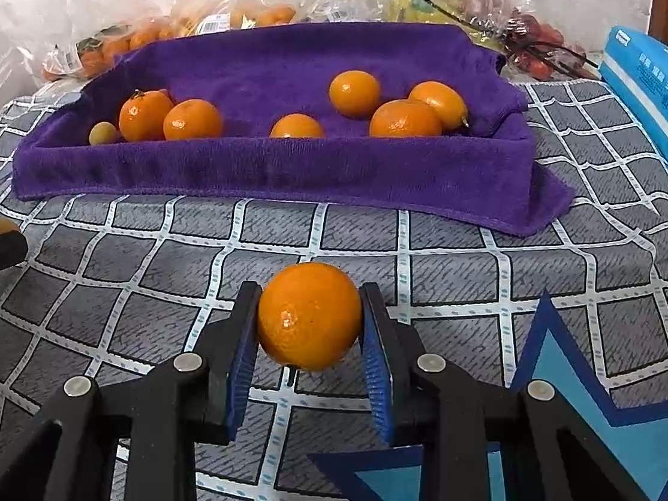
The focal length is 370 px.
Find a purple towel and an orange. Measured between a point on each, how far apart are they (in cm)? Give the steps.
Purple towel: at (487, 179), depth ≈ 16.6 cm
Orange: at (310, 306), depth ≈ 9.5 cm
Gap in the image plane ≈ 9.5 cm
Depth gap = 16.6 − 9.5 = 7.1 cm
Distance = √(gap in the image plane² + depth gap²) = √(9.5² + 7.1²) = 11.9 cm
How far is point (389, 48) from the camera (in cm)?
32.1
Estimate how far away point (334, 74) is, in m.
0.31
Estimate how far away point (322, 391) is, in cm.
12.3
